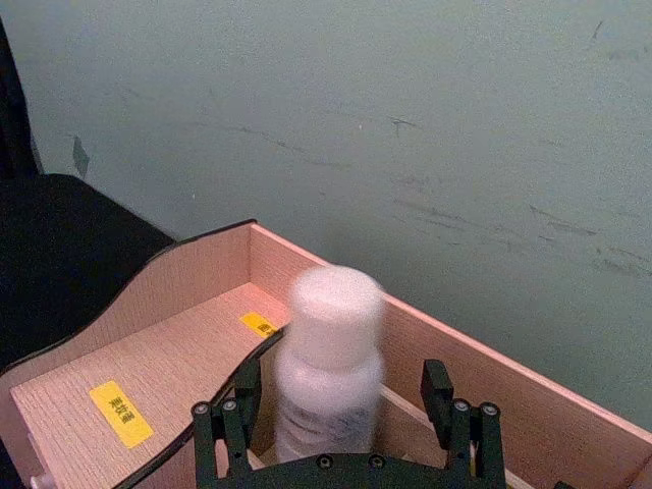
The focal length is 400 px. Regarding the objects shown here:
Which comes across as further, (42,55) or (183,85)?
(42,55)

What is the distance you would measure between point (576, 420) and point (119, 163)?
0.641 metres

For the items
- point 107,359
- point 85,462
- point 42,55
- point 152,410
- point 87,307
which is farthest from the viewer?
point 42,55

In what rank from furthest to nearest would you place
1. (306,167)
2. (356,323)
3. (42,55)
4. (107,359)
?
(42,55)
(306,167)
(107,359)
(356,323)

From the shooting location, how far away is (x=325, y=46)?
316 mm

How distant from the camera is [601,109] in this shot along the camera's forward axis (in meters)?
0.218

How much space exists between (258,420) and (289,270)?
110 mm

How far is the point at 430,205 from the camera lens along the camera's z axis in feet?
0.993

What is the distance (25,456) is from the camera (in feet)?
0.809

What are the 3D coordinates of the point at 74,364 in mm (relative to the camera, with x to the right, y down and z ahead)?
(-152, 73, 244)

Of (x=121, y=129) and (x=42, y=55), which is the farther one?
(x=42, y=55)

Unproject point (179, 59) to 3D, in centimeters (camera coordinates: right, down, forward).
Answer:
(-15.8, -20.4, 43.8)

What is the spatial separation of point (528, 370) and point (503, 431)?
42 mm

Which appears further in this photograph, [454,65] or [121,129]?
[121,129]

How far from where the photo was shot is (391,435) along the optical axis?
0.196 metres

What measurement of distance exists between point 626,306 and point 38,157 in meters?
1.021

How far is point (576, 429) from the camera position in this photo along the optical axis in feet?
0.608

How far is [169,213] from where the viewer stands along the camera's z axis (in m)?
0.564

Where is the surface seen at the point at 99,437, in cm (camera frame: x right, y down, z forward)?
(-11.5, 9.9, 20.3)

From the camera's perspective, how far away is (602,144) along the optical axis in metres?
0.222

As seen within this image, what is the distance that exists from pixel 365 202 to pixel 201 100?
9.09 inches

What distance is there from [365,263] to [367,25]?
190mm

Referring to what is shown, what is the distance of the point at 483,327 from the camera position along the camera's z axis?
1.010 ft
